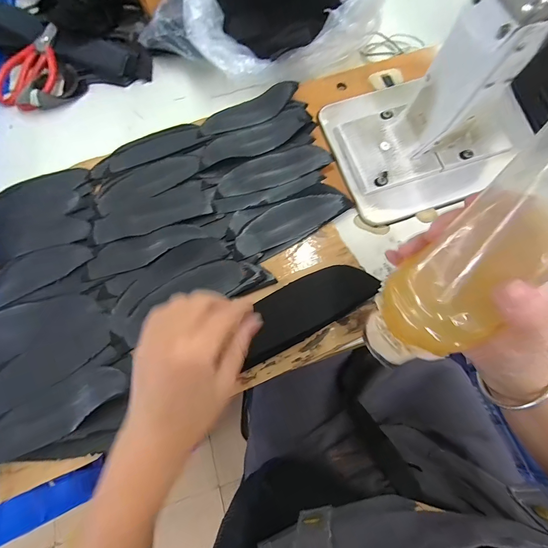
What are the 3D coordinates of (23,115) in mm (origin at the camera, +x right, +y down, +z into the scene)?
(-382, -242, 454)

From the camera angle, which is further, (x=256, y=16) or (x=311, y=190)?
(x=256, y=16)

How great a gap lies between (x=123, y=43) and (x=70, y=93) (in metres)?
0.12

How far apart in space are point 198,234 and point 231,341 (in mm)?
166

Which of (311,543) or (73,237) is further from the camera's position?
(73,237)

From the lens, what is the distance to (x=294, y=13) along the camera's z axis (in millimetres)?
463

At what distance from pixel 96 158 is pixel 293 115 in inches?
10.89

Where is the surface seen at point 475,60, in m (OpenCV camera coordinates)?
(0.170, -0.180, 0.251)

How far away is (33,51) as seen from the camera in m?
0.47

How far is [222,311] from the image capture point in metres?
0.22

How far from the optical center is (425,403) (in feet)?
1.52

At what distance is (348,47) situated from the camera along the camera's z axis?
0.41 metres

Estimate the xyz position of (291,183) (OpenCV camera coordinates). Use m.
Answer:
(0.021, -0.111, 0.362)

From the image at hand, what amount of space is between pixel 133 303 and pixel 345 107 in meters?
0.35

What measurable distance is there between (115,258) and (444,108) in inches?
15.08

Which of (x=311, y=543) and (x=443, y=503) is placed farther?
(x=443, y=503)

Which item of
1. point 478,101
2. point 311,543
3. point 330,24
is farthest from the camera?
point 330,24

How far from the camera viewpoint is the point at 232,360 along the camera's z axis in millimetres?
218

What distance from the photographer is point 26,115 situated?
1.489ft

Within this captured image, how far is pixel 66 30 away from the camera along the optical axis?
464mm

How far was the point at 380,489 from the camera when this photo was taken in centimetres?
31.0

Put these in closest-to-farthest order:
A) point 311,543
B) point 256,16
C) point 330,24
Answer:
point 311,543, point 330,24, point 256,16

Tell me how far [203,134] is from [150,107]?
12.1cm
